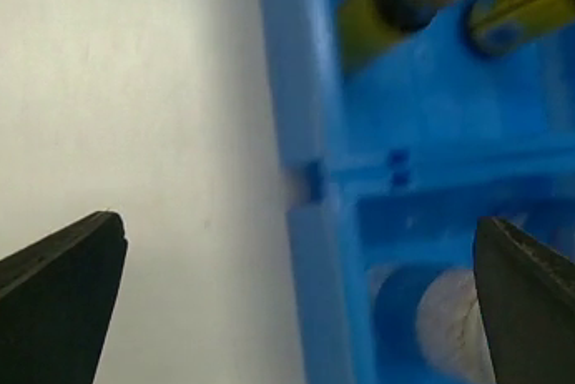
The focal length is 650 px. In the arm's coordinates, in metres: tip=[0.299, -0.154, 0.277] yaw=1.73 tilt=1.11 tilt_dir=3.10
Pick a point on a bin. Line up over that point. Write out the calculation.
Bin: at (298, 50)
Going straight down, the gripper lands at: (148, 257)
Offset right in the picture ≈ 0.063 m
Offset up in the picture ≈ 0.109 m
Picture right, in the arm's axes = (cos(yaw), sin(yaw)) = (cos(1.73), sin(1.73)) = (-0.159, 0.987)
Picture up, in the arm's axes = (-sin(yaw), cos(yaw)) = (-0.987, -0.159)
Move = offset right * picture right + offset up * picture up = 0.063 * (-0.159, 0.987) + 0.109 * (-0.987, -0.159) = (-0.118, 0.045) m
Goal = tip + move = (0.299, -0.154) + (-0.118, 0.045) = (0.181, -0.109) m
Distance to move = sqrt((-0.118)^2 + 0.045^2) = 0.126 m
Lined up before the move (within 0.02 m)? 0.126 >= 0.02, so no
